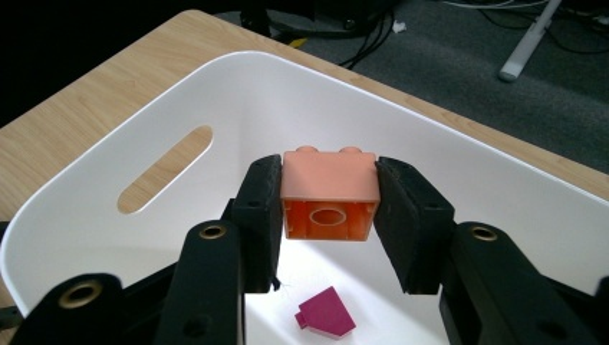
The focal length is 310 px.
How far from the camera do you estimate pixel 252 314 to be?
251 millimetres

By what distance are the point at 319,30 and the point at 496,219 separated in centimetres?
154.9

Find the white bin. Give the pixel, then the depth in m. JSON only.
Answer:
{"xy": [114, 144], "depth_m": 0.178}

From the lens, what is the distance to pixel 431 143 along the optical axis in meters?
0.173

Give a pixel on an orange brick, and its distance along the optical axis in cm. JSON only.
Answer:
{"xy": [329, 193], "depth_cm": 9.9}

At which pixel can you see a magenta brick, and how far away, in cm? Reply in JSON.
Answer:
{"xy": [325, 314], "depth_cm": 24.5}

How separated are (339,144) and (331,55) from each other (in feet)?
4.498

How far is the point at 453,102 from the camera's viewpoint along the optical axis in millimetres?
1273

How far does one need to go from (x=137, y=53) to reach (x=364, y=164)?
476 millimetres

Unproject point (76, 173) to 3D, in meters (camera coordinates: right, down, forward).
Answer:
(-0.123, 0.001, 0.168)

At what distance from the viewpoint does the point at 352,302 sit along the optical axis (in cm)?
25.2

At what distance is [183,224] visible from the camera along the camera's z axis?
0.833 feet

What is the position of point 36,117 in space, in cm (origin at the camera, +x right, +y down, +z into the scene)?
(-34.6, -7.1, 40.2)

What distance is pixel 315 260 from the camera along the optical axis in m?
0.272

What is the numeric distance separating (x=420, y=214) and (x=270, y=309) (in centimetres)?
21.3

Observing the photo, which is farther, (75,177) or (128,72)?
(128,72)

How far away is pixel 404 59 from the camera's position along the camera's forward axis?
4.706 ft

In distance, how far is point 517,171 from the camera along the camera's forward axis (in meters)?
0.151

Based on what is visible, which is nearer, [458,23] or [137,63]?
[137,63]

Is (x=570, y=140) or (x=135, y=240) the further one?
(x=570, y=140)
